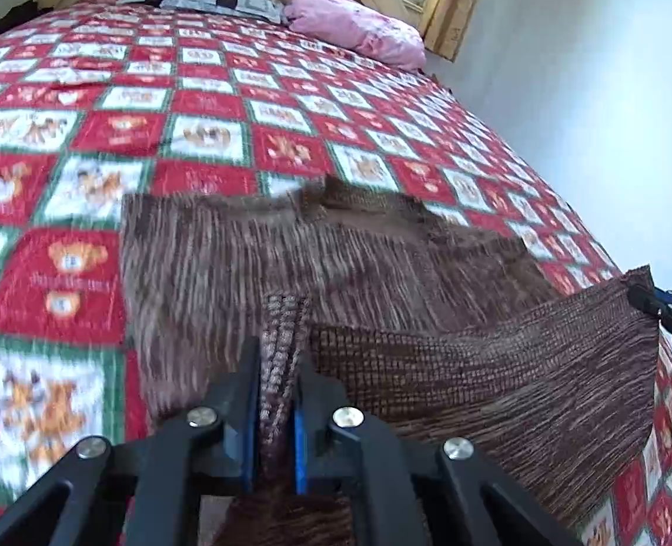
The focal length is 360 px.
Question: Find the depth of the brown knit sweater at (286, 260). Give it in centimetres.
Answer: Roughly 25.1cm.

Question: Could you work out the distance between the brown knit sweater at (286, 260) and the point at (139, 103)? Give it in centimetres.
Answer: Roughly 28.3cm.

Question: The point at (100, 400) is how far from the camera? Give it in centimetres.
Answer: Roughly 14.2cm.

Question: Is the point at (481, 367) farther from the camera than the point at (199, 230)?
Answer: No.

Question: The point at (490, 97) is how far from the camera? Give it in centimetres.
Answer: Roughly 199.3cm.

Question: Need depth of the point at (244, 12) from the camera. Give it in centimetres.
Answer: Roughly 101.9cm.

